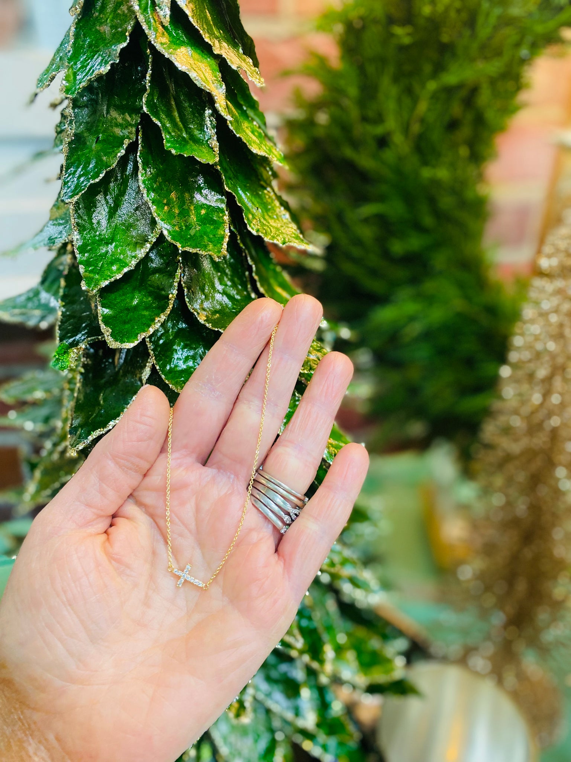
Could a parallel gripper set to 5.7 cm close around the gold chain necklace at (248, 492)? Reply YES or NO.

YES

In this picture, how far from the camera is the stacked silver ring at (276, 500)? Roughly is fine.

around 35 cm

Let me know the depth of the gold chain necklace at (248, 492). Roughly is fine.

around 35 cm

